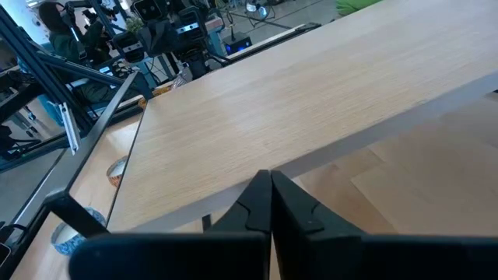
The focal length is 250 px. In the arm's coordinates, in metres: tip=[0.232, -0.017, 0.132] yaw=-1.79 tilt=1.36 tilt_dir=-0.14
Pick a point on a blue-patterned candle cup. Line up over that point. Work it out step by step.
Blue-patterned candle cup: pixel (66, 239)
Spot straight below the gripper: (277, 194)
Offset right in the image ≈ -0.302 m
Offset up in the image ≈ 0.115 m (measured in the arm's xy plane; from this camera angle, the point appears below the landing spot)
Image right, in the arm's axes = (cos(yaw), sin(yaw)) = (cos(-1.79), sin(-1.79)) = (-0.217, -0.976)
Image up, in the arm's axes = (-sin(yaw), cos(yaw)) = (0.976, -0.217)
Move = offset right · image right + offset up · image up = -0.302 · (-0.217, -0.976) + 0.115 · (0.976, -0.217) = (0.178, 0.270) m
Target = tip + move = (0.232, -0.017) + (0.178, 0.270) = (0.410, 0.253) m
Length of the move = √(0.178² + 0.270²) = 0.323 m
Lined up already (within 0.02 m)? 0.323 ≥ 0.02, so no
